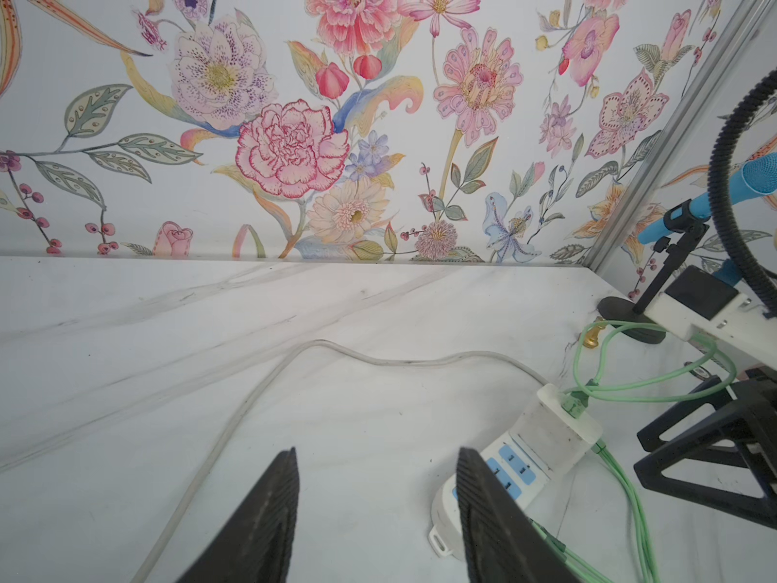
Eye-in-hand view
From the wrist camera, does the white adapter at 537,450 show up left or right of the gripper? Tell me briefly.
Right.

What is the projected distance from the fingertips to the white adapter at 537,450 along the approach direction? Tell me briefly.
Around 140 mm to go.

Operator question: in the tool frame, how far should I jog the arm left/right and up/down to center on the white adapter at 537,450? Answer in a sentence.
Move the gripper 145 mm to the right and 174 mm down.

